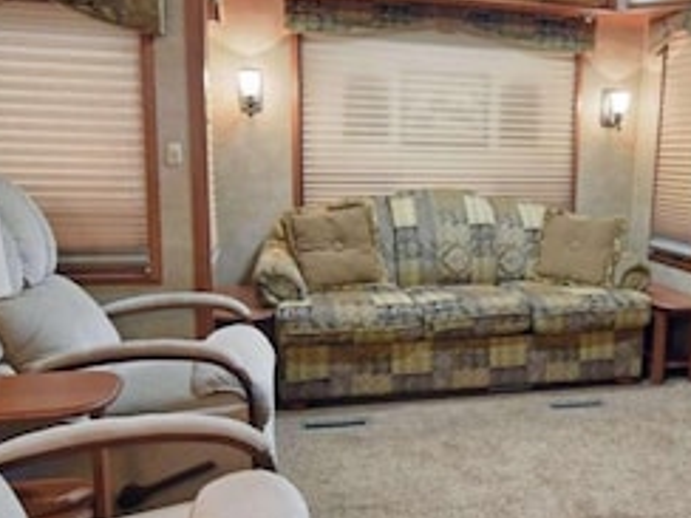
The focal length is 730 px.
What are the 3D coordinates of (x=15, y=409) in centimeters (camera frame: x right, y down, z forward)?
(-80, 38, 202)

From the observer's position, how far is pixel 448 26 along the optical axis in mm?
4363

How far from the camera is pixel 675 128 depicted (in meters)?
4.16

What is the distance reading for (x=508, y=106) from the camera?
458 cm

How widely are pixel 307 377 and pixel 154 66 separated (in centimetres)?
155

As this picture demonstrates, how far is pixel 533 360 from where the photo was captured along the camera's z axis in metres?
3.74

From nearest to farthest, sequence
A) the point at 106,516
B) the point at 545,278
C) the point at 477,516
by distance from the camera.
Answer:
1. the point at 106,516
2. the point at 477,516
3. the point at 545,278

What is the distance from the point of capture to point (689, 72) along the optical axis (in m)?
3.99

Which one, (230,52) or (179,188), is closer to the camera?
(179,188)

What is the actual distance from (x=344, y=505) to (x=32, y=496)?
990 mm

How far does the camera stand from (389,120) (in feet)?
14.8

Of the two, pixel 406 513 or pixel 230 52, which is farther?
pixel 230 52

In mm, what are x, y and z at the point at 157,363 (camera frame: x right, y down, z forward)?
(-668, 399, 2920)

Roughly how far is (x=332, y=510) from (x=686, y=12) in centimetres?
327

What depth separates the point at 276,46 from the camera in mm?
4358

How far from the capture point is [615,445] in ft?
9.82

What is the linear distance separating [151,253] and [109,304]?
28 cm

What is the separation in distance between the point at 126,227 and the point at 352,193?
4.91 feet

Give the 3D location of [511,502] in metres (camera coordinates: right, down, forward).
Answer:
(0.61, 0.88, 2.56)

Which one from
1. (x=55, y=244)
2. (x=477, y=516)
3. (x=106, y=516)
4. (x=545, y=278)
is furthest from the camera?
(x=545, y=278)

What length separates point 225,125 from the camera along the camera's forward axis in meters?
4.31

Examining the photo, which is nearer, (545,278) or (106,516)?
(106,516)

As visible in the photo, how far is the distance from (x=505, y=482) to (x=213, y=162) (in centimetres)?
248
